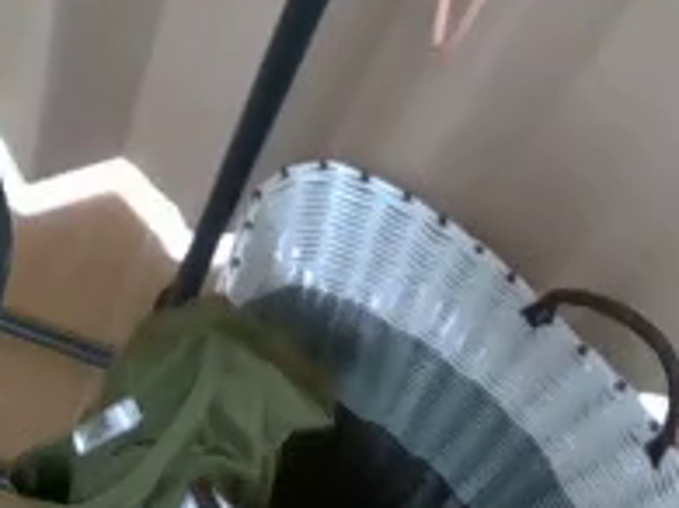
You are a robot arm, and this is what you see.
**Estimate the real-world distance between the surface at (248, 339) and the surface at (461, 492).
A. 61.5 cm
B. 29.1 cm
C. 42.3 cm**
C

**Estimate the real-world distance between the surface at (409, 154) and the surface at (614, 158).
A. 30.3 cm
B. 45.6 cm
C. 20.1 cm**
C

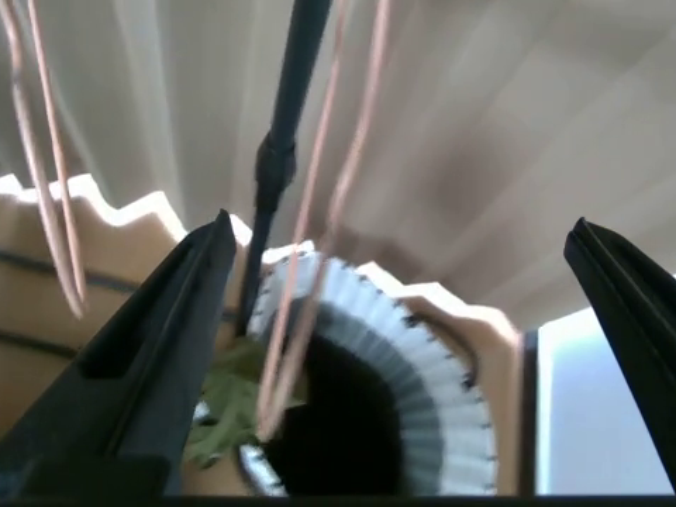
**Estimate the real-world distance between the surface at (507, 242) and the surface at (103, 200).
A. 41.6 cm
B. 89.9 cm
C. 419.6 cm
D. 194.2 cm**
B

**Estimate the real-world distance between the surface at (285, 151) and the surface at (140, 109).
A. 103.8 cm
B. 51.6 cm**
B

